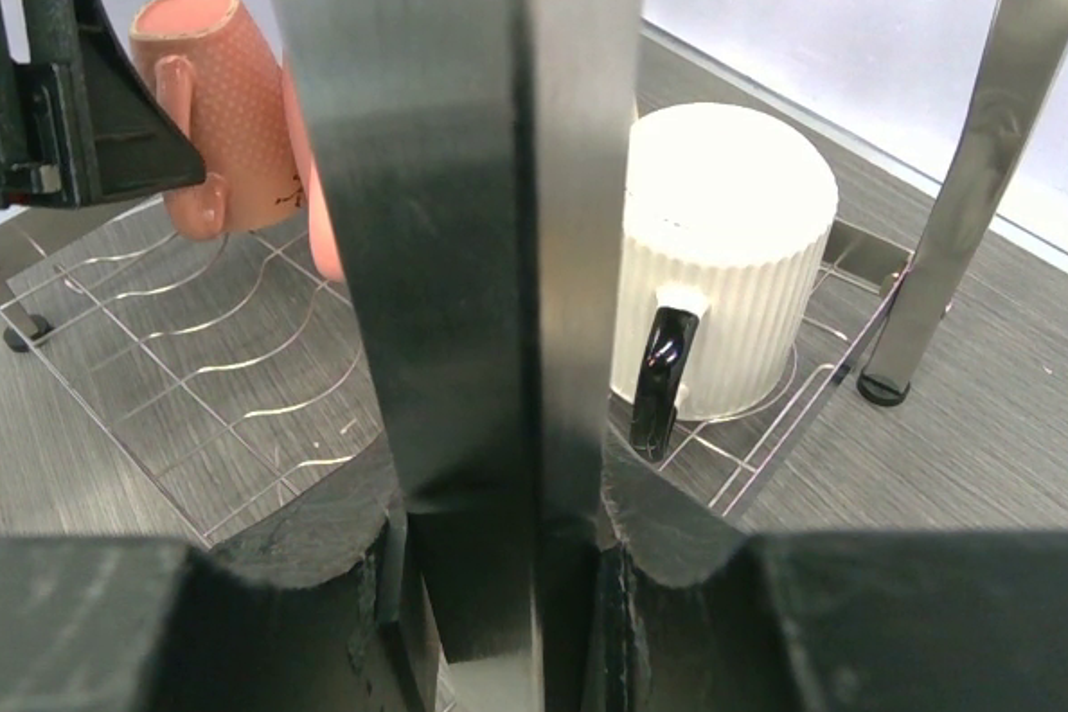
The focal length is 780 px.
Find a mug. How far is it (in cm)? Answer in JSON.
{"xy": [729, 177], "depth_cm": 27.1}
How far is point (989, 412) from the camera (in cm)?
36.7
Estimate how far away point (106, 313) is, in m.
0.443
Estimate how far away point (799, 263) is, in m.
0.259
